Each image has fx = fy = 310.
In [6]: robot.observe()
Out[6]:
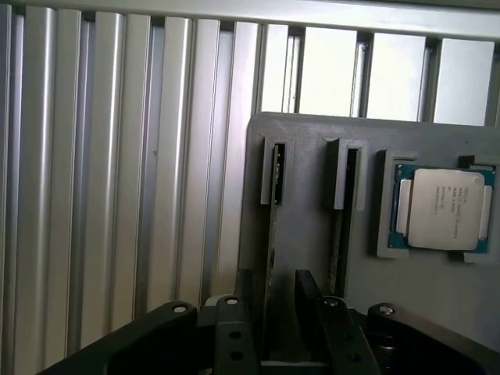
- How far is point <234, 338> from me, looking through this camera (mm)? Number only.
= 87
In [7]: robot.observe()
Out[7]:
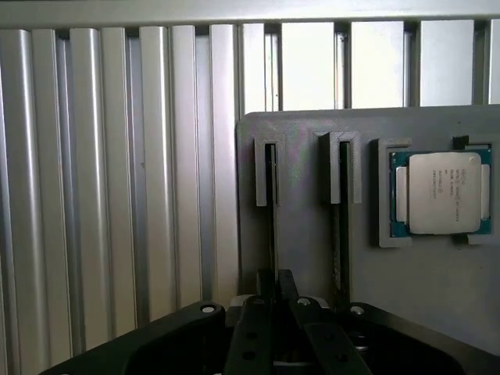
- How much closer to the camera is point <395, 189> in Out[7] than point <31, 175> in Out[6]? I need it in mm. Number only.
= 25
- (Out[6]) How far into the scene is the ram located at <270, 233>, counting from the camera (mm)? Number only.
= 158
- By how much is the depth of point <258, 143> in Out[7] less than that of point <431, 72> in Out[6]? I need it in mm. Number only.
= 25
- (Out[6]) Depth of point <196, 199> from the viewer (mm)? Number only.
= 184
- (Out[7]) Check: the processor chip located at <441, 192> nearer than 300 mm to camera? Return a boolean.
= true
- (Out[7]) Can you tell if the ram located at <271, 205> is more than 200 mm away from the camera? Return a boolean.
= false
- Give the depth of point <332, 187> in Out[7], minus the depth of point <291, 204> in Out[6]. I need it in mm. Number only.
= -25
